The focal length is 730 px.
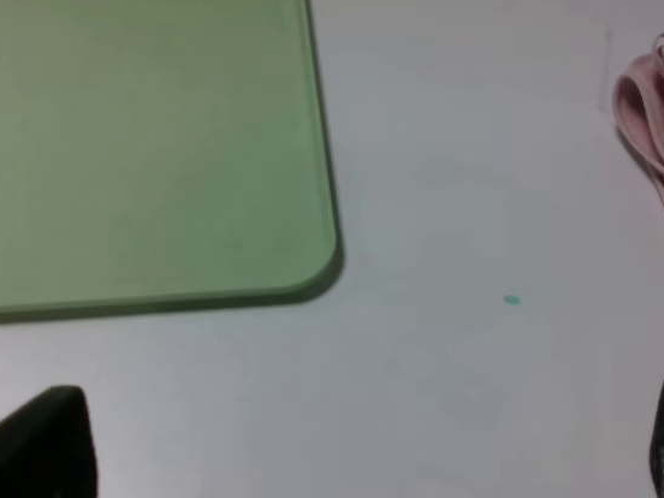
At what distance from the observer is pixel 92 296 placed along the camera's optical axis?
407 mm

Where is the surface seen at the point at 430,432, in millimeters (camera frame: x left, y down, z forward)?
(-50, 94, 374)

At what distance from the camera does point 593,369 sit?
398 millimetres

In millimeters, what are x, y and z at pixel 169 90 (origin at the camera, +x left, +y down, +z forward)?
(111, -107, 500)

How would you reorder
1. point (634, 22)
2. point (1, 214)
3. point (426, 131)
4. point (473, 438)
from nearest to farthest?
point (473, 438), point (1, 214), point (426, 131), point (634, 22)

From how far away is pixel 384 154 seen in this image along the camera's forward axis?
48.2 cm

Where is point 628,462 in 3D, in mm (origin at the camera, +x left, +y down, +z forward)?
(-150, 108, 369)

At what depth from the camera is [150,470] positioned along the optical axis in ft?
1.174

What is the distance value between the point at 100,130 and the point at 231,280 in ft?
0.476

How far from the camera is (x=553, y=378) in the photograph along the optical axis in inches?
15.51

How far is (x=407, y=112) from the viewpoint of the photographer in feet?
1.657

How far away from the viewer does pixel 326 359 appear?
0.395 meters

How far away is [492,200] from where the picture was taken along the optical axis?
1.518 feet

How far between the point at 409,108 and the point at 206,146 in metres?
0.142

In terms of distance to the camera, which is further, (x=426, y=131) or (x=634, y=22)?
(x=634, y=22)

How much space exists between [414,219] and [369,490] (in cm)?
16.9

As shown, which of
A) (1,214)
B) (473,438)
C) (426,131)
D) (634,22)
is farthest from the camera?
(634,22)

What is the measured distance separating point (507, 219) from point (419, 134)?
0.087m

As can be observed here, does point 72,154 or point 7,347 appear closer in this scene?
point 7,347

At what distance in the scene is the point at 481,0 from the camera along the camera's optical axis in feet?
1.891

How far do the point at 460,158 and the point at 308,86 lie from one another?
0.118m

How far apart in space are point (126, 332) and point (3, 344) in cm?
6.3

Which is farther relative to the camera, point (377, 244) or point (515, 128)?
point (515, 128)
